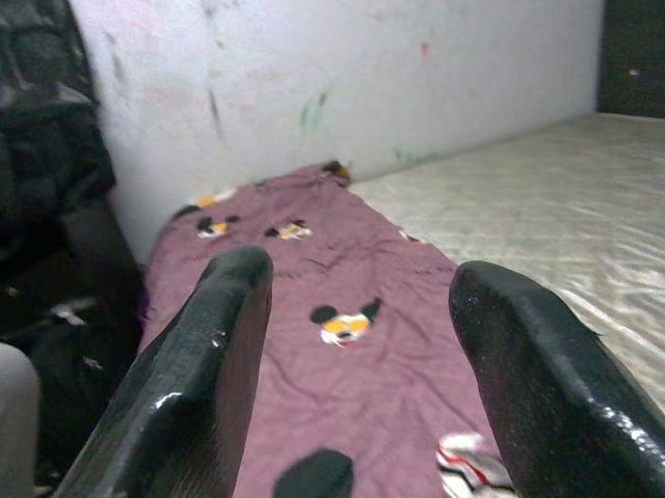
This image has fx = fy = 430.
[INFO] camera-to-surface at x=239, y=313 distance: 2.8 inches
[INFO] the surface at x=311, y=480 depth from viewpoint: 19.3 inches
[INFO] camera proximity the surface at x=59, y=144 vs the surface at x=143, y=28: the surface at x=59, y=144
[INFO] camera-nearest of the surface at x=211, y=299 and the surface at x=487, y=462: the surface at x=211, y=299
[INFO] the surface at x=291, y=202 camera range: 51.3 inches
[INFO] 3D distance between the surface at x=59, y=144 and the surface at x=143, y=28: 18.8 inches
